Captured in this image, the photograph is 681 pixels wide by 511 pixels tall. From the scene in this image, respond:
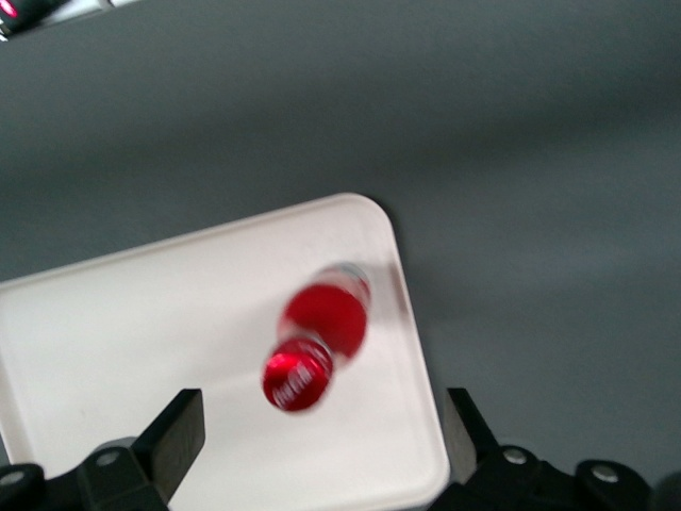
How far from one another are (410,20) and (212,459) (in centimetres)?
39.9

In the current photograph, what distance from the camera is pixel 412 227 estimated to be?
331mm

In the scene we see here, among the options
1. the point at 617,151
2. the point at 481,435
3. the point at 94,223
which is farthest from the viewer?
the point at 94,223

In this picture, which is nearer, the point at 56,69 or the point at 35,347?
the point at 56,69

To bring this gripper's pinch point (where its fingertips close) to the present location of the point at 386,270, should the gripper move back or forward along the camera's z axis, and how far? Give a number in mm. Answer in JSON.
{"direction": "forward", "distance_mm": 178}

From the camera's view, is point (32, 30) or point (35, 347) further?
point (35, 347)

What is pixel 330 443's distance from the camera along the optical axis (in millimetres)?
350

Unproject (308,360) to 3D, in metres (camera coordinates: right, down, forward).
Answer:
(-0.018, 0.049, 0.193)

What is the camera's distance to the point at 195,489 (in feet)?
1.182

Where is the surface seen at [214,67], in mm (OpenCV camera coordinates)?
(-104, -150, 324)

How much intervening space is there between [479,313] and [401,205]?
10.9 cm

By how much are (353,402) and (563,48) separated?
1.075ft

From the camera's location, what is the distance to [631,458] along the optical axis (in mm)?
342

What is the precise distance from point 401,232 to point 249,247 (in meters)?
0.125

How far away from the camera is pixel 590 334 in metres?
0.333

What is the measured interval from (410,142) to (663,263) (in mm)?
225

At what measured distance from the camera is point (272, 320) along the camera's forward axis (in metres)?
0.341

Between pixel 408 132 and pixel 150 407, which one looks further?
pixel 150 407

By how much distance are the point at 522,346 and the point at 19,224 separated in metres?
0.434

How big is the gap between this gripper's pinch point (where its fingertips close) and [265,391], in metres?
0.052

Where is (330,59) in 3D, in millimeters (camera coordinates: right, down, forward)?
(-12, -154, 320)

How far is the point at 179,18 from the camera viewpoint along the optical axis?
321 millimetres

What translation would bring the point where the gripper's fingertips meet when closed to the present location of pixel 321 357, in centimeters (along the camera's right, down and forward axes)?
(-0.2, -0.4, 4.3)

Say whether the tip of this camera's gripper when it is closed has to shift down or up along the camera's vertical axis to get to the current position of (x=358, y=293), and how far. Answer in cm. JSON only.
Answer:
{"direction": "up", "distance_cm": 2.8}

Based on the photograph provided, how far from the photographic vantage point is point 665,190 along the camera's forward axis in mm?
320

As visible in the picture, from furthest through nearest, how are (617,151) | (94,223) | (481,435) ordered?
(94,223) → (617,151) → (481,435)

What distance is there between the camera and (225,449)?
35.5 centimetres
